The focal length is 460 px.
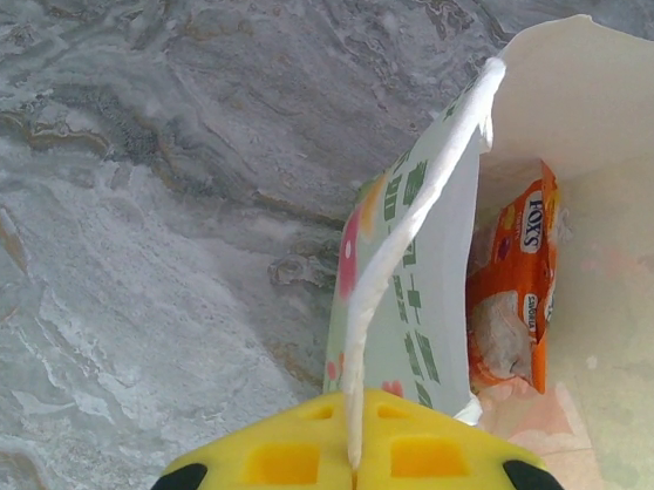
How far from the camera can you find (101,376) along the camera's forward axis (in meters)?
0.327

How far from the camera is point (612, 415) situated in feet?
0.833

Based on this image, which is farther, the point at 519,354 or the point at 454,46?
the point at 454,46

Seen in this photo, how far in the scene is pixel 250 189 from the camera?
14.86 inches

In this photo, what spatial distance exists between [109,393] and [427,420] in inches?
12.32

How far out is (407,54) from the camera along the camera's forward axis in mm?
441

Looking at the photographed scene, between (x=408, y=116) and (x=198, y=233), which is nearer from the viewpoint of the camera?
(x=198, y=233)

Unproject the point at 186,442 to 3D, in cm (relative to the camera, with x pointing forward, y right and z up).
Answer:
(33.5, -10.1, -14.2)

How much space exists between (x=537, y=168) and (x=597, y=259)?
0.223 feet

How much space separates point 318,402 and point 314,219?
0.310 metres

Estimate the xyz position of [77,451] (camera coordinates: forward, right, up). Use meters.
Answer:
(0.316, -0.169, -0.140)

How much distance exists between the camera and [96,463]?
12.52 inches

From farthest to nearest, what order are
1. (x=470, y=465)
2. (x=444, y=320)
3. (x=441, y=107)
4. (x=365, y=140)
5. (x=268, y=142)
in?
(x=441, y=107)
(x=365, y=140)
(x=268, y=142)
(x=444, y=320)
(x=470, y=465)

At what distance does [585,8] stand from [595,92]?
43.4cm

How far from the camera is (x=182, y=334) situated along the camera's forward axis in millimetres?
346

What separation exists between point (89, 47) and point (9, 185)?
122mm

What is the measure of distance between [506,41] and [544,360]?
1.219ft

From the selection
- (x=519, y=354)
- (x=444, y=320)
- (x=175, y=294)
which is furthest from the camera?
(x=175, y=294)

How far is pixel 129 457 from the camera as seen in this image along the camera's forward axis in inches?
12.76

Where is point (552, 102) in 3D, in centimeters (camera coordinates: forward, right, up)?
(20.5, 10.4, 6.5)

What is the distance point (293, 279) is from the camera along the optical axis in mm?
376

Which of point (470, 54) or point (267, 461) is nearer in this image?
point (267, 461)

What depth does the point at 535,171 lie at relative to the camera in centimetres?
28.1
